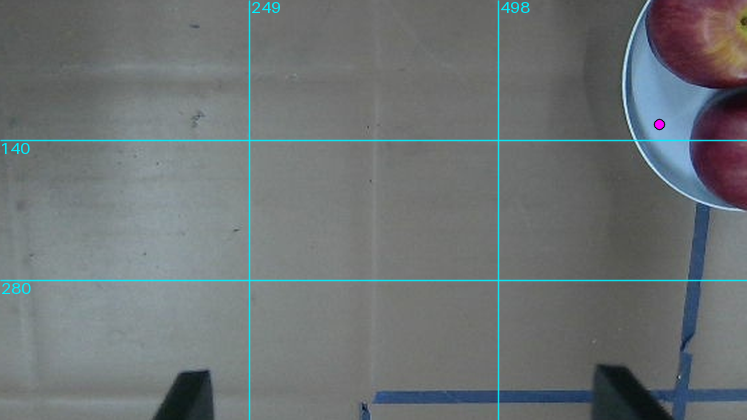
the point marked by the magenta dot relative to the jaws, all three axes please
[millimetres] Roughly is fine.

Right 189 mm / up 55 mm / forward 261 mm.

